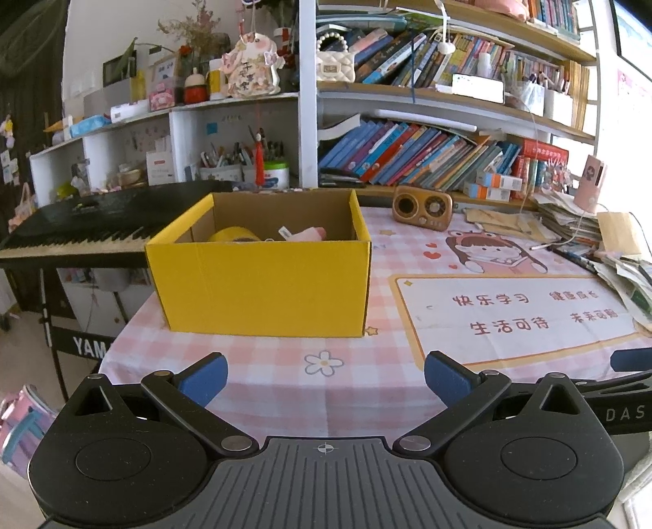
For this image, determine the depth of point (429, 31). [cm] approximately 58.1 cm
Which one is more in the foreground, the black keyboard near (82, 228) or the pink checked tablecloth near (285, 366)? the pink checked tablecloth
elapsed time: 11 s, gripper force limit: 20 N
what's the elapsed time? Elapsed time is 11 s.
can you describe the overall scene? It's a cluttered room with a table under a checked cloth, and an open container with a few items in it sits on top. Shelves full of books and odds and ends run along the back, with a musical keyboard on a stand to the left. Black gripper jaws with blue pads show at the bottom.
Which is closer to the camera if you compare point (442, 122) and point (125, 309)? point (442, 122)
distance camera the yellow cardboard box near (261, 281)
[cm] approximately 30.0 cm
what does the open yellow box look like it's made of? Cardboard, by the look of it.
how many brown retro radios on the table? Just one.
